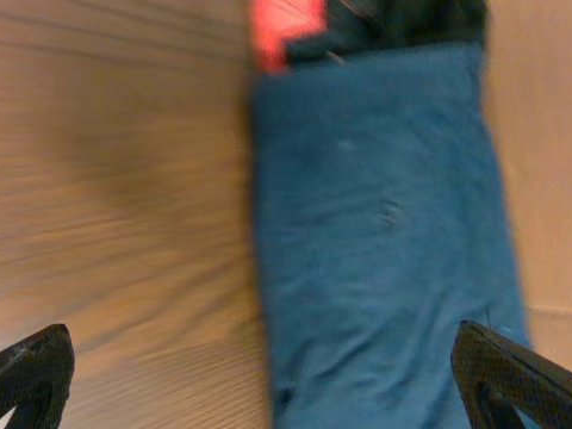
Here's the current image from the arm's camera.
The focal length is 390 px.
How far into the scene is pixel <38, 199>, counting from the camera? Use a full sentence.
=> Pixel <38, 199> appears at a camera distance of 21.5 centimetres.
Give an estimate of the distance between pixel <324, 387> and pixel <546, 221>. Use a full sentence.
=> The 3D distance between pixel <324, 387> and pixel <546, 221> comes to 30.2 centimetres.
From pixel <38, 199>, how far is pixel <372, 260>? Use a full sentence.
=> The distance separating pixel <38, 199> and pixel <372, 260> is roughly 22.6 centimetres.
